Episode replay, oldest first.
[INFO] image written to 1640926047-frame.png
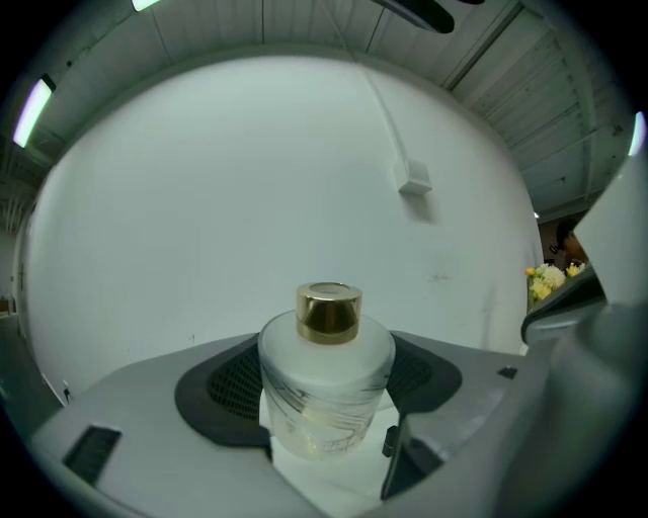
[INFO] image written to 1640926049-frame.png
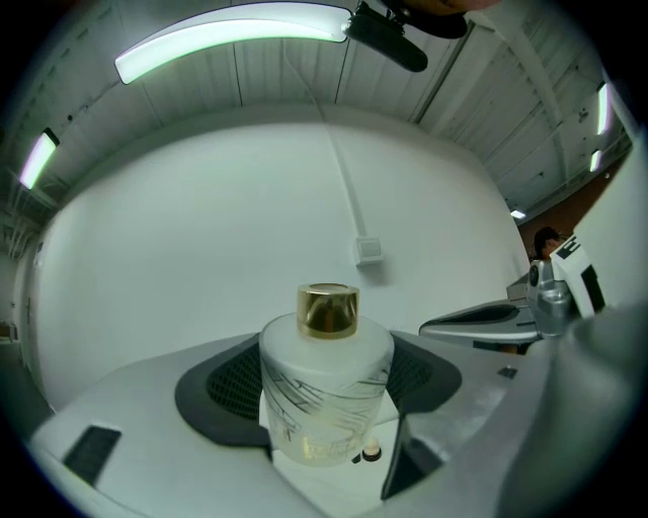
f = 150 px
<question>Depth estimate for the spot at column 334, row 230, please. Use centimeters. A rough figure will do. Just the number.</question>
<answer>52</answer>
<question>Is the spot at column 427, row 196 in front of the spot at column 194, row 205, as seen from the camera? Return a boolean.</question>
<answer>false</answer>
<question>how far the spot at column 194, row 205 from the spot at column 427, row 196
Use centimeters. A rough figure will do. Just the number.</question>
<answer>107</answer>
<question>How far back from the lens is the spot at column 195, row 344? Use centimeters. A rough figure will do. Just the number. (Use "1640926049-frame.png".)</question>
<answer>34</answer>
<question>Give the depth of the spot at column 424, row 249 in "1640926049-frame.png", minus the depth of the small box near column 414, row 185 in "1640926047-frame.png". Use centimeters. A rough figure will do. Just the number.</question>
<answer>24</answer>
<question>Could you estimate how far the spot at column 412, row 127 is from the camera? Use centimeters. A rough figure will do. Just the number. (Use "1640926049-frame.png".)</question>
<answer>101</answer>
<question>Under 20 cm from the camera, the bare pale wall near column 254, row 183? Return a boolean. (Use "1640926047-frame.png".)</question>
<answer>false</answer>
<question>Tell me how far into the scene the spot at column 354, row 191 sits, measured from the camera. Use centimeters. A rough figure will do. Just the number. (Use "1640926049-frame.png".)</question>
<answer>59</answer>
